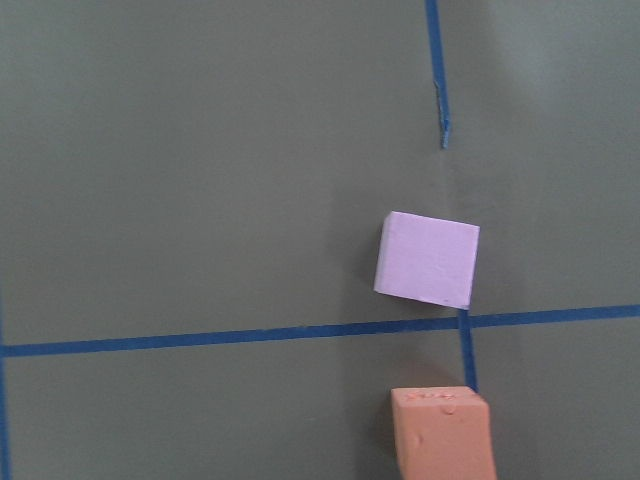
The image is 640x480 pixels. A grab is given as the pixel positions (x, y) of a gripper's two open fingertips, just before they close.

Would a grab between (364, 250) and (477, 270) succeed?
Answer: Yes

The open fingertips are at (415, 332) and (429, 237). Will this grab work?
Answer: No

